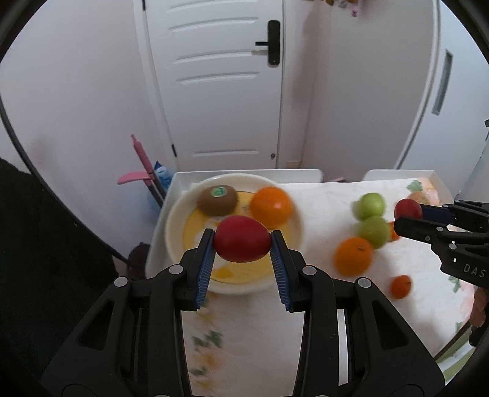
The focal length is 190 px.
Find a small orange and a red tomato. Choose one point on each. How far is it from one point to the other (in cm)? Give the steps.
Small orange: pixel (394, 239), depth ≈ 22.8 cm
Red tomato: pixel (241, 239), depth ≈ 9.8 cm
Difference across the image ≈ 25.9 cm
Depth difference = 22.8 - 9.8 = 13.0 cm
Total distance = √(difference across the image² + depth difference²) = √(25.9² + 13.0²) = 29.0 cm
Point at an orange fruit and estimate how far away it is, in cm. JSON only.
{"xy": [354, 255], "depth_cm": 19.8}
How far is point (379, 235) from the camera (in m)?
0.212
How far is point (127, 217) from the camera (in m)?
0.777
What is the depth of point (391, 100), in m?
0.362
